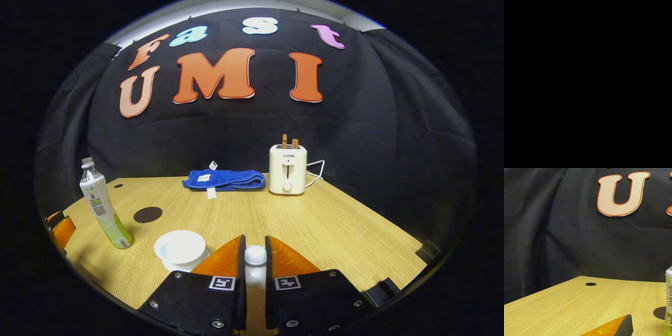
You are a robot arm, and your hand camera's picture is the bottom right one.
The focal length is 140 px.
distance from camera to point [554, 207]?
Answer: Depth: 0.92 m.
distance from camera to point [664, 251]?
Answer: Depth: 0.63 m.
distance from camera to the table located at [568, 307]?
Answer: Depth: 0.41 m.
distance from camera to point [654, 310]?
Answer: Depth: 0.34 m.
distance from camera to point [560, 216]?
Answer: Depth: 0.91 m.
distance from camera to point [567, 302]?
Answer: Depth: 0.45 m.
